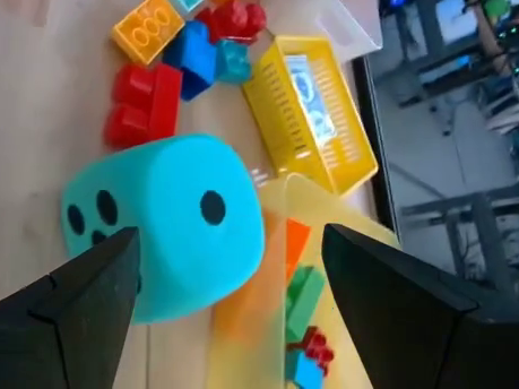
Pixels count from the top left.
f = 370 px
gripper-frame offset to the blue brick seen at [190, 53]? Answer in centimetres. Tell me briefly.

The blue brick seen at [190, 53] is 2cm left, 5cm up and 19cm forward.

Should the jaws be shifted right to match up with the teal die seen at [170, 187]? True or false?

false

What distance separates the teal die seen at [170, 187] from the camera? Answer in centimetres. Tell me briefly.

The camera is 16cm from the teal die seen at [170, 187].

